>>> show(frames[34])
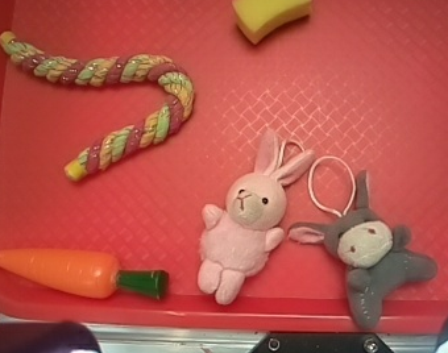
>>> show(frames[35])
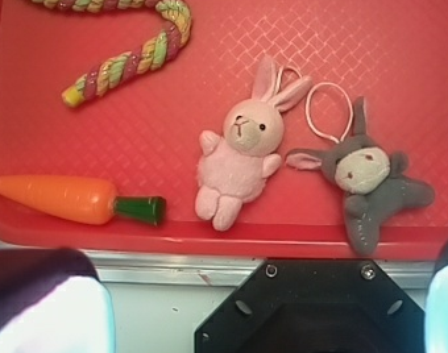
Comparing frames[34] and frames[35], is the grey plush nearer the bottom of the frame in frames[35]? No.
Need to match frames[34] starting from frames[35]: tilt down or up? Up.
